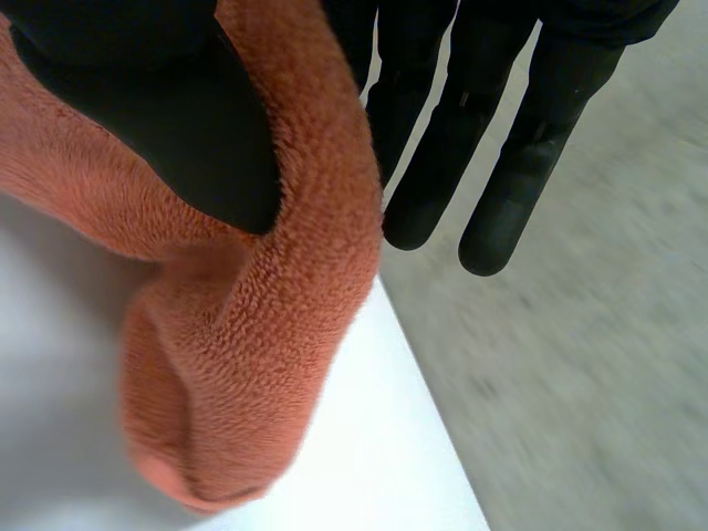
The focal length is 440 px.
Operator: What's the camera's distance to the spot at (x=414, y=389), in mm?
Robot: 552 millimetres
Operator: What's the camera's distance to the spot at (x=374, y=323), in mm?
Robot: 550 millimetres
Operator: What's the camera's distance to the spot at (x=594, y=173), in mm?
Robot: 528 millimetres
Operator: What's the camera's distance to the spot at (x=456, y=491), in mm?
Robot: 508 millimetres
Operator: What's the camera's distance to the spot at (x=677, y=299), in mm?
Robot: 472 millimetres
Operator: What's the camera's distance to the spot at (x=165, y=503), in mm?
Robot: 224 millimetres
